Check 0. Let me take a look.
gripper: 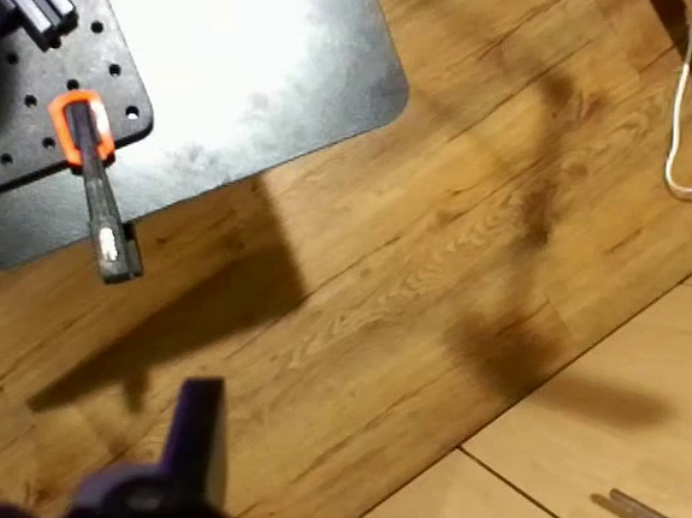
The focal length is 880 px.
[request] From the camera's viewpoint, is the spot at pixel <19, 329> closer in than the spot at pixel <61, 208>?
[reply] No
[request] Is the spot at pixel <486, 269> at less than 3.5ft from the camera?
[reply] No
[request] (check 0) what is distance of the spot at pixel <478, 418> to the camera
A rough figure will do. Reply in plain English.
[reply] Approximately 5ft.
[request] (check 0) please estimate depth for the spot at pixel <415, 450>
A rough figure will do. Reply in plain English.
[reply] Approximately 5ft.
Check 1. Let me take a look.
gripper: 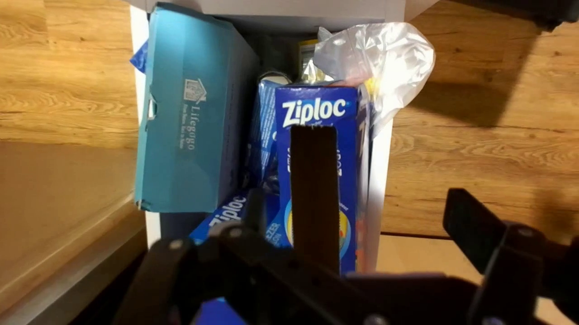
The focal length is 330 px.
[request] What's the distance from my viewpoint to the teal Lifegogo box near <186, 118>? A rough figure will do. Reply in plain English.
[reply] I'd say 1ft.
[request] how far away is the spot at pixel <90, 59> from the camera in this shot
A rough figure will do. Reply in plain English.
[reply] Approximately 3ft.
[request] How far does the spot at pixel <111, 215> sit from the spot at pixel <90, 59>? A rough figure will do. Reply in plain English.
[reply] About 2ft.
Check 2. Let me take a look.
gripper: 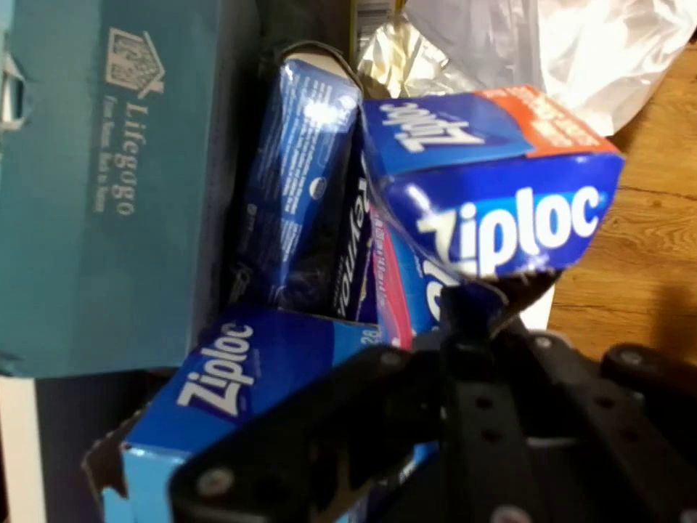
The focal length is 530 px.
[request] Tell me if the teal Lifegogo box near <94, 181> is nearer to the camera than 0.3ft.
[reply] No
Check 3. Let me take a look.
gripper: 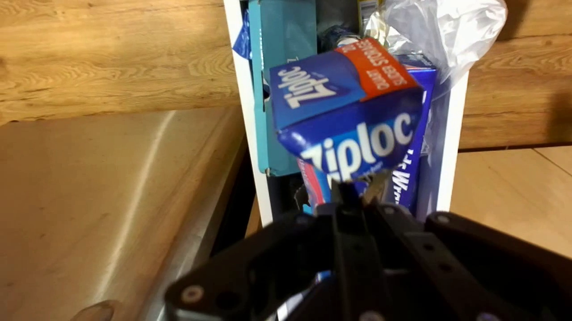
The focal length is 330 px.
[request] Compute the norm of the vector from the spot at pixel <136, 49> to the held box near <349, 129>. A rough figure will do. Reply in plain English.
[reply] About 3ft.
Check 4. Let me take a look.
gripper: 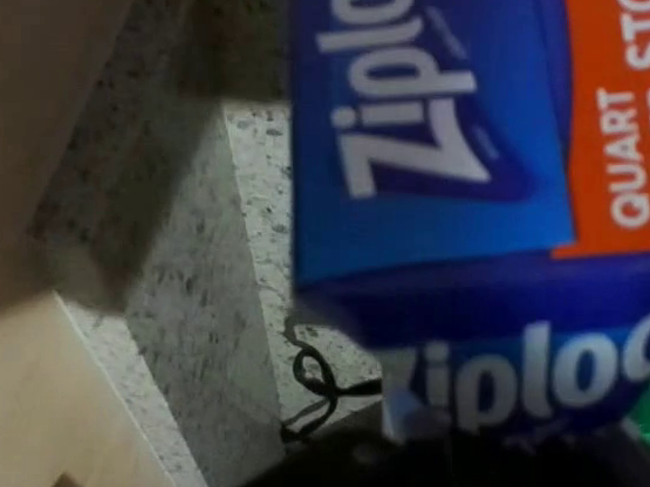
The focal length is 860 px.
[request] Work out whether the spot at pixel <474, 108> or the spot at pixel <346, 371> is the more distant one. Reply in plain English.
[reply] The spot at pixel <346, 371> is farther.
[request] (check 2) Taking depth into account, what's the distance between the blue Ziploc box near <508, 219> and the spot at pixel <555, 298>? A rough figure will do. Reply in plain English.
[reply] Somewhere around 3ft.
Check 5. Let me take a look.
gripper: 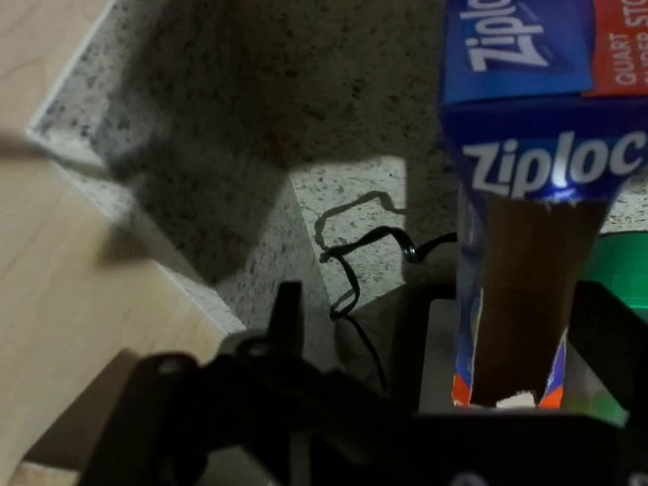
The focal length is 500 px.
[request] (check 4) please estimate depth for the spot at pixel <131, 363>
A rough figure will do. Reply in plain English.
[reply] Depth: 1ft.
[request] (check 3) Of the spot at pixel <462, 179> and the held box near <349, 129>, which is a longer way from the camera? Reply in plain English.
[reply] The spot at pixel <462, 179> is more distant.
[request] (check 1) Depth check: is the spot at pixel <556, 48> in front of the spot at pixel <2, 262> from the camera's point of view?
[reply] No
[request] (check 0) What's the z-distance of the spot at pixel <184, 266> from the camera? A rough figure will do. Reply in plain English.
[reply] 4ft.
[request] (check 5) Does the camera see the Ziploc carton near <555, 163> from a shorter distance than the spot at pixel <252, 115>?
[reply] Yes
